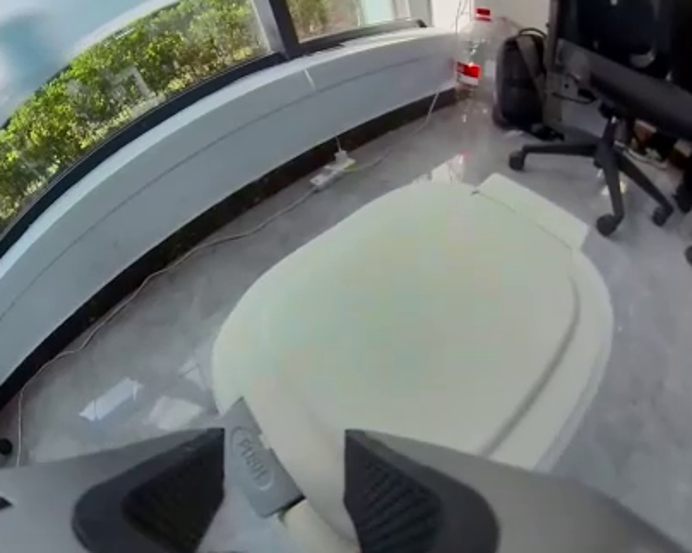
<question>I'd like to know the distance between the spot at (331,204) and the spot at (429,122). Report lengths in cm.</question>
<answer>73.6 cm</answer>
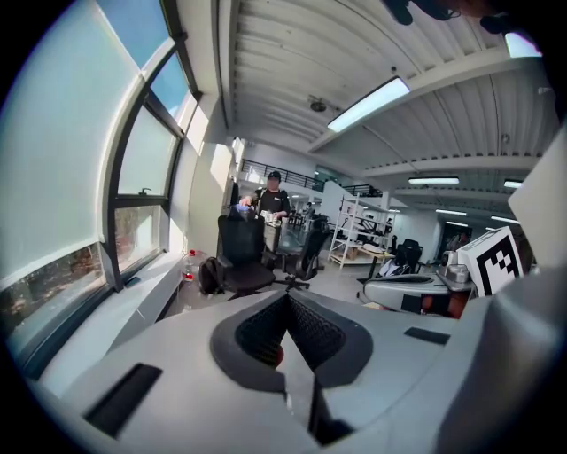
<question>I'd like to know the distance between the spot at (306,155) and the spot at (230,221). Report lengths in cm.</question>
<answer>246.3 cm</answer>
